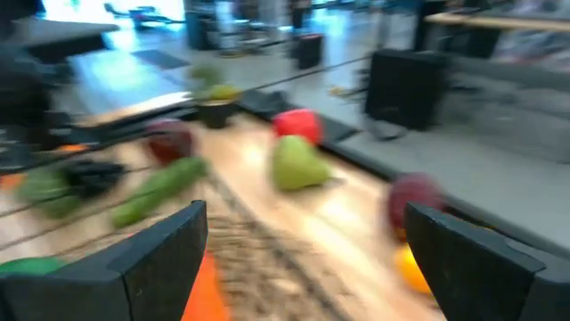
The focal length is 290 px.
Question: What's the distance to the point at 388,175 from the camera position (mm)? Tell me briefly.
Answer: In camera coordinates, the point at 388,175 has a depth of 438 mm.

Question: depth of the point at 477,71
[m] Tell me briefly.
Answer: The point at 477,71 has a depth from the camera of 2.127 m.

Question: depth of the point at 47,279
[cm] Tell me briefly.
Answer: From where the picture was taken, the point at 47,279 is about 4.1 cm away.

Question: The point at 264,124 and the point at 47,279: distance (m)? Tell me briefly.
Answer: The real-world distance between the point at 264,124 and the point at 47,279 is approximately 0.581 m.

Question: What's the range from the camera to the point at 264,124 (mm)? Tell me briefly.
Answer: The range from the camera to the point at 264,124 is 614 mm.

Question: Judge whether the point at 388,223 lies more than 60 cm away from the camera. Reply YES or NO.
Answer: NO

